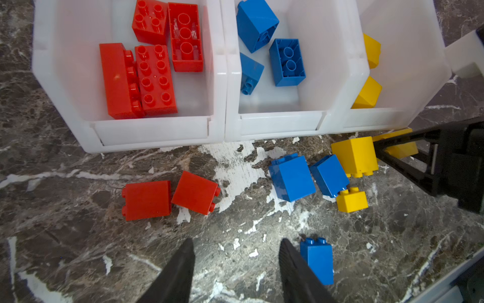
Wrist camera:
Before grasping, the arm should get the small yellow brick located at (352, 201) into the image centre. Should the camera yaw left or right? right
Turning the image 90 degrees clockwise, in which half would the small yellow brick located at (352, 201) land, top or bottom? bottom
